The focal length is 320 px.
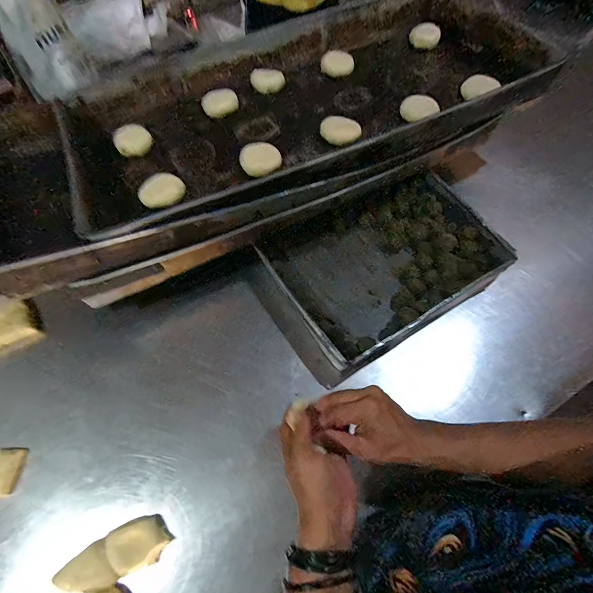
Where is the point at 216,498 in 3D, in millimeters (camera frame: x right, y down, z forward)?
(-110, 277, 441)

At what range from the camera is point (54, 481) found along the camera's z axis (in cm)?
45.4

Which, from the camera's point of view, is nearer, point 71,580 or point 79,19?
point 71,580

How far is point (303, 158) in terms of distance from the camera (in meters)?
0.531

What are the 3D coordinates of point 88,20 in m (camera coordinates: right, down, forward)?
(-1.297, -1.718, 2.006)

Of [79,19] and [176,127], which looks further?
[79,19]

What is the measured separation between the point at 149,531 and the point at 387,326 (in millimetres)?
445

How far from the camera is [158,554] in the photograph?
15.99 inches

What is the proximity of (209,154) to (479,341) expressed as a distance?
563 millimetres

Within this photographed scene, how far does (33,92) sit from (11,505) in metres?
2.024

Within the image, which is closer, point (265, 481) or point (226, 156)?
point (265, 481)

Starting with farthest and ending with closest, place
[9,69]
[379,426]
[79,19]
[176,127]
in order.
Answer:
[79,19], [9,69], [176,127], [379,426]

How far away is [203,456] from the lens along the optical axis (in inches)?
18.35

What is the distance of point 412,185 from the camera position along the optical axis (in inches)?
24.40

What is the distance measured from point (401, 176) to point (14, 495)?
31.19 inches

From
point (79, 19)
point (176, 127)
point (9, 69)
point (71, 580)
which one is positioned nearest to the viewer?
point (71, 580)

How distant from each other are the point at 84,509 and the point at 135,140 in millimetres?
579

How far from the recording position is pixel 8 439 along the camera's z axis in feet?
1.583

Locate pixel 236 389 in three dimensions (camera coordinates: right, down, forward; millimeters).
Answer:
(-94, 145, 503)

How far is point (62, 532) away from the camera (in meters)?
0.420

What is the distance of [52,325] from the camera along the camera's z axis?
0.558 metres

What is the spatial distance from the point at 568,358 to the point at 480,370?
132mm

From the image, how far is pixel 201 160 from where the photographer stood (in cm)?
55.3
